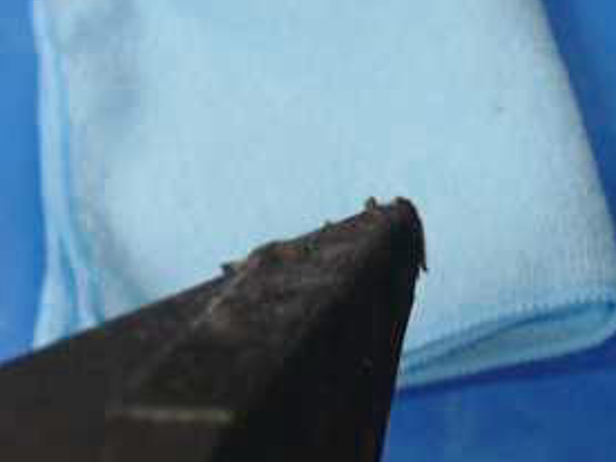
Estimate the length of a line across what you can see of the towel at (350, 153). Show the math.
Actual span ~ 14.2 cm
Endpoints: (47, 236), (573, 93)
Apparent span = sqrt((573 - 47)**2 + (236 - 93)**2) = 545 px
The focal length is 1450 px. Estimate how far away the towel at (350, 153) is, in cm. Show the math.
Depth = focal length * actual span / apparent span = 1450 * 14.2 / 545 = 37.8 cm
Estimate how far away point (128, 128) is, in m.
0.395
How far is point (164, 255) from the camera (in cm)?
37.2
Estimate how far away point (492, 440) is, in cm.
33.4
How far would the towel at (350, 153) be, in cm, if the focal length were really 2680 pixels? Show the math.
Depth = focal length * actual span / apparent span = 2680 * 14.2 / 545 = 69.8 cm
